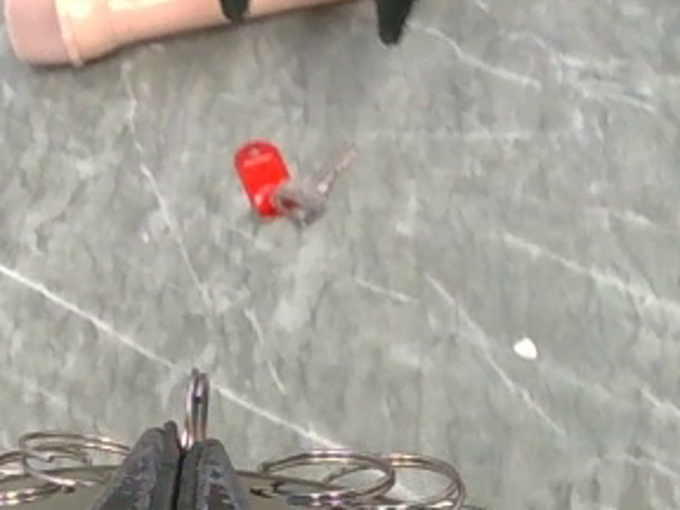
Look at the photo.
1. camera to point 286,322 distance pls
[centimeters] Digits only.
44.8
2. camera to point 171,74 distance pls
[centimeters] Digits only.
54.4
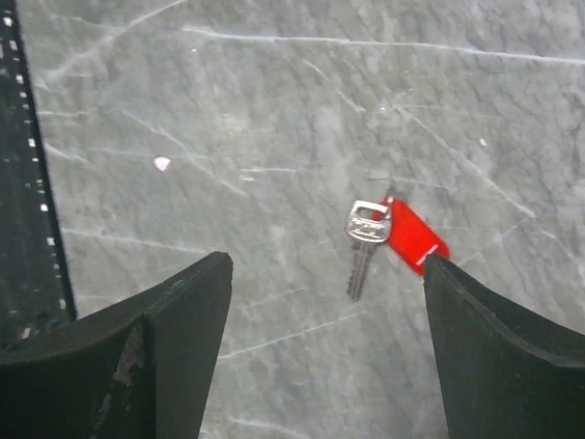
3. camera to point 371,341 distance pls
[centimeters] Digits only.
24.0
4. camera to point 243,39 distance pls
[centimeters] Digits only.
26.3
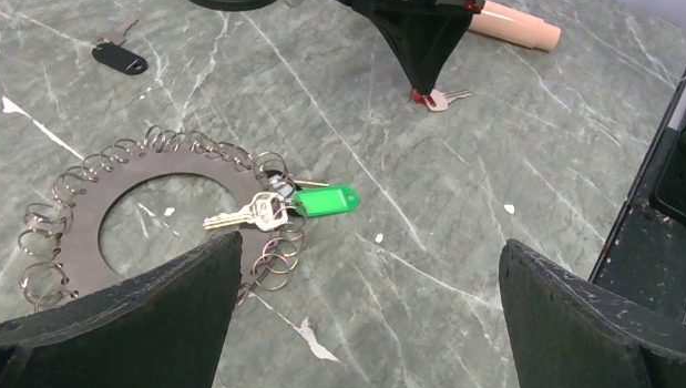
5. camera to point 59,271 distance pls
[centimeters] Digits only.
29.8
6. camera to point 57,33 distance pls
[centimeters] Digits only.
44.4
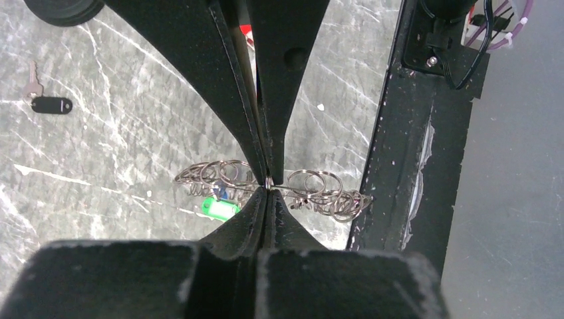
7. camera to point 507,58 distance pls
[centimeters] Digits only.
38.2
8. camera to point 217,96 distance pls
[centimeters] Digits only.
9.4
